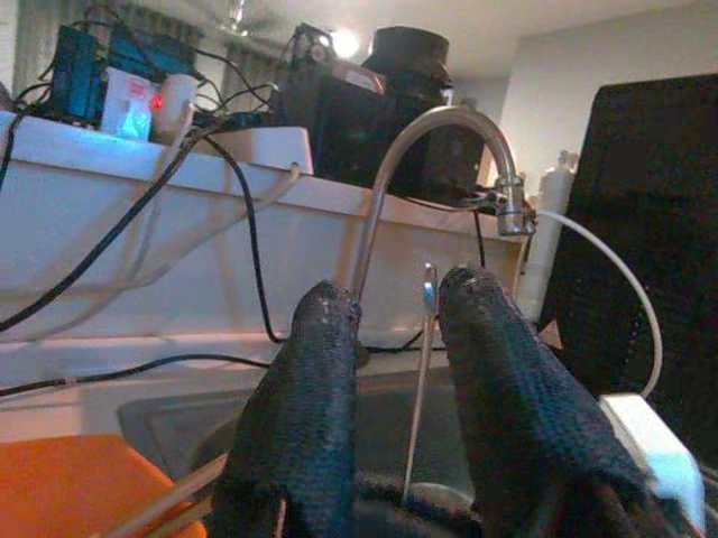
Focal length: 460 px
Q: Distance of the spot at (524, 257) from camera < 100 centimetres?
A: Yes
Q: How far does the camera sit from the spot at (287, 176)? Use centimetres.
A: Roughly 47.4 centimetres
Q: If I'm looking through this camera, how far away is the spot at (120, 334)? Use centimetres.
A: Roughly 45.5 centimetres
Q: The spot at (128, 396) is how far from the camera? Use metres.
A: Roughly 0.423 metres
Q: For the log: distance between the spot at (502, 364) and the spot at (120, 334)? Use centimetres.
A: Roughly 47.0 centimetres
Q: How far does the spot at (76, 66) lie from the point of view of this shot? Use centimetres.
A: Roughly 41.4 centimetres
